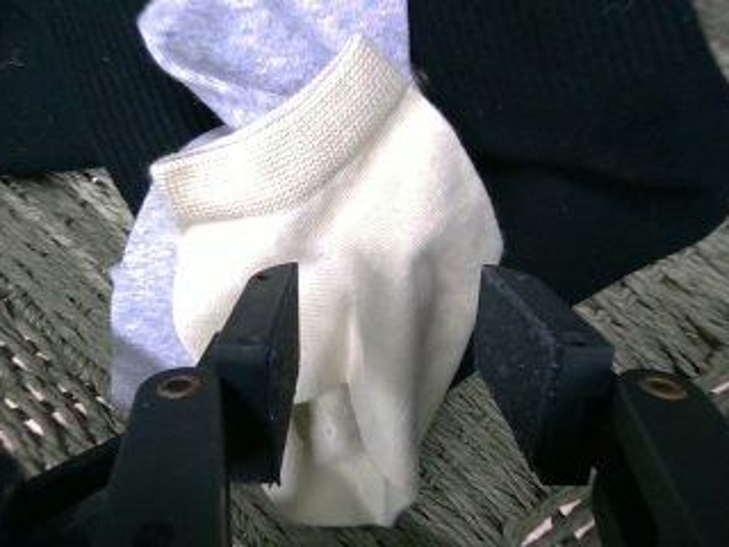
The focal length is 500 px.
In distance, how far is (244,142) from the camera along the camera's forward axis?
115 millimetres

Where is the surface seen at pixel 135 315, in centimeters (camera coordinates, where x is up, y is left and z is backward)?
(-1.2, 6.8, -14.3)

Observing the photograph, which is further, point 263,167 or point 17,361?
point 17,361

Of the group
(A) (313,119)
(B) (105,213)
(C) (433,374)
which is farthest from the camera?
(B) (105,213)

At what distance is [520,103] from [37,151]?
0.504 ft

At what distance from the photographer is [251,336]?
0.245ft

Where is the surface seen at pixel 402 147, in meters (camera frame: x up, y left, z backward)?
(0.031, -0.009, -0.121)

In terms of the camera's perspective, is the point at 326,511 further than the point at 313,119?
Yes

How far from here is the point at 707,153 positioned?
13.9 cm

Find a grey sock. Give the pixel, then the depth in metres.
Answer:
[251,44], 0.126 metres

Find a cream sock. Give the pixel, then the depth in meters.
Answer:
[365, 274], 0.121 meters

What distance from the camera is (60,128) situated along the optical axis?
0.515 feet

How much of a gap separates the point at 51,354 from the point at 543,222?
17.2 centimetres

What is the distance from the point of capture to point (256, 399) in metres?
0.07

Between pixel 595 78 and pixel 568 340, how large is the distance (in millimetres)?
98

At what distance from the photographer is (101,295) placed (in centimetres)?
17.5

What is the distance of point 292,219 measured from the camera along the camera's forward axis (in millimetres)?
121

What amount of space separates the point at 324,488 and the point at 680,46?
0.536ft

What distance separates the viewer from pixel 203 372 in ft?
0.24
